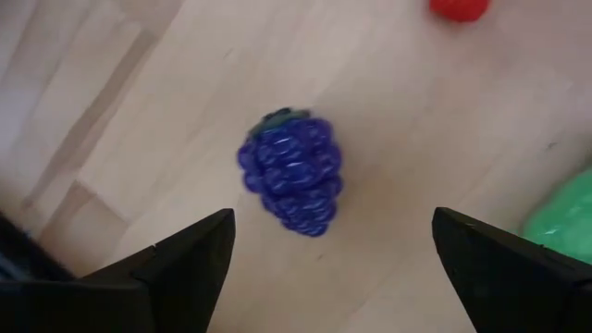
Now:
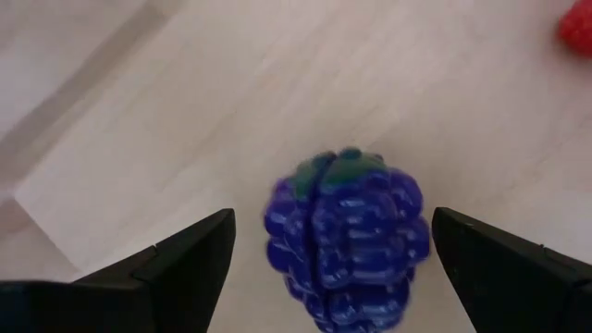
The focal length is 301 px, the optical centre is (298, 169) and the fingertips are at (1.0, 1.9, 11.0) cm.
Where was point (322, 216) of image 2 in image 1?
[264, 149]
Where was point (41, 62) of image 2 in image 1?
[77, 84]
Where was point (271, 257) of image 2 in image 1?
[248, 185]
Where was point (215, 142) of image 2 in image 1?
[206, 116]
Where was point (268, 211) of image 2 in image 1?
[237, 155]
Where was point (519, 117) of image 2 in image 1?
[412, 70]
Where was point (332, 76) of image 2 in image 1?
[282, 55]
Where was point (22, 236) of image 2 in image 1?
[86, 207]
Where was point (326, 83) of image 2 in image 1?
[277, 61]
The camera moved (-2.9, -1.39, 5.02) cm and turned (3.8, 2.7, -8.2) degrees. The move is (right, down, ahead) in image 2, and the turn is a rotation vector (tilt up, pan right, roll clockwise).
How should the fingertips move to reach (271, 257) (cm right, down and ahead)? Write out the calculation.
Same point in image 1: (248, 185)
Lens distortion: small
Without the rotation = (248, 185) rotated by (-3.8, -2.7, 8.2) degrees = (230, 197)
Disparity in y = 197 - 257 = -60 px
Pixels from centre = 197 - 169 = 28 px
Depth = (focal length * move down - pixels from centre * move ahead) / disparity = (301 * (-1.39) - 28 * 5.02) / (-60) = (-418.39 - 140.56) / (-60) = -558.95 / (-60) = 9.3 cm
Right of the camera = (x - centre x) * depth / focal length = (271 - 298) * 9.3 / 301 = -0.8 cm
Down from the camera = (y - centre y) * depth / focal length = (257 - 169) * 9.3 / 301 = 2.7 cm
Offset = (right, down, depth) - fingertips = (-0.8, 2.7, 9.3) - (1.0, 1.9, 11.0) = (-1.8, 0.8, -1.7) cm
Would the fingertips close on that exact spot? yes
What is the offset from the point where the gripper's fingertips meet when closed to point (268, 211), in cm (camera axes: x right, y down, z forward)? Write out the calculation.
Same point in image 1: (237, 155)
Lens distortion: small
Without the rotation = (237, 155) rotated by (-3.8, -2.7, 8.2) degrees = (223, 165)
Disparity in y = 165 - 211 = -46 px
Pixels from centre = 165 - 169 = -4 px
Depth = (focal length * move down - pixels from centre * move ahead) / disparity = (301 * (-1.39) - (-4) * 5.02) / (-46) = (-418.39 - (-20.08)) / (-46) = -398.31 / (-46) = 8.7 cm
Right of the camera = (x - centre x) * depth / focal length = (268 - 298) * 8.7 / 301 = -0.9 cm
Down from the camera = (y - centre y) * depth / focal length = (211 - 169) * 8.7 / 301 = 1.2 cm
Offset = (right, down, depth) - fingertips = (-0.9, 1.2, 8.7) - (1.0, 1.9, 11.0) = (-1.9, -0.7, -2.3) cm
Would the fingertips close on that exact spot? maybe
